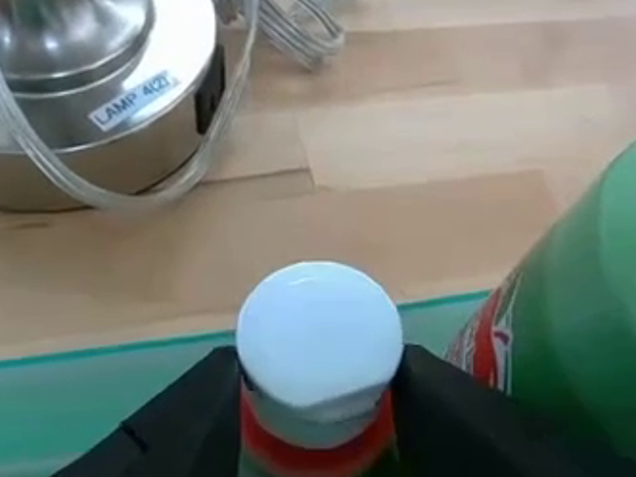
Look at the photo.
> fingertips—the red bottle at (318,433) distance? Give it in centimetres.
1.1 centimetres
